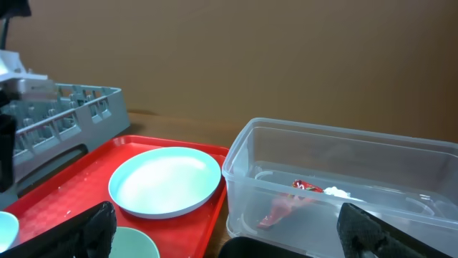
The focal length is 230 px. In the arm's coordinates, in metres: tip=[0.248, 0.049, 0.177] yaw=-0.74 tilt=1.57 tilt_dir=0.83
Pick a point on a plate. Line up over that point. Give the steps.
Plate: at (164, 182)
Where the gripper would land: below the picture
Error right in the picture ≈ -0.107 m
Error up in the picture ≈ 0.253 m
Picture right, in the arm's axes = (cos(yaw), sin(yaw)) = (cos(-0.74), sin(-0.74)) = (0.738, -0.674)
Picture up, in the arm's axes = (-sin(yaw), cos(yaw)) = (0.674, 0.738)
Move = error right × picture right + error up × picture up = -0.107 × (0.738, -0.674) + 0.253 × (0.674, 0.738) = (0.092, 0.259) m
New position = tip + move = (0.248, 0.049) + (0.092, 0.259) = (0.340, 0.308) m
Distance to move = √(0.092² + 0.259²) = 0.275 m
Lined up before moving (within 0.02 m)? 0.275 ≥ 0.02, so no
